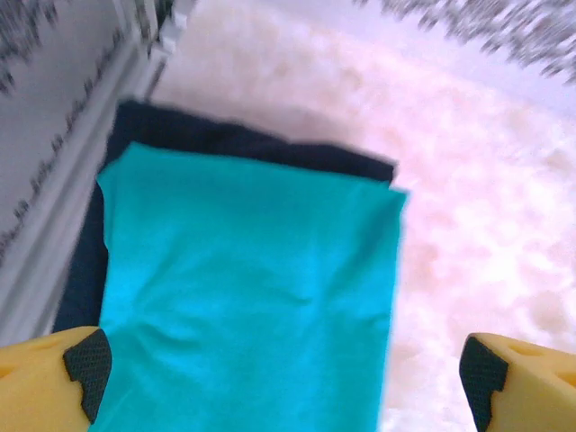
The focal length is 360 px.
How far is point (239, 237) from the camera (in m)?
0.186
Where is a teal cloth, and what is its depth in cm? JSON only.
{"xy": [247, 308], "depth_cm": 17.9}
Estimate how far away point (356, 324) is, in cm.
18.4
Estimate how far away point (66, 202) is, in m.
0.274
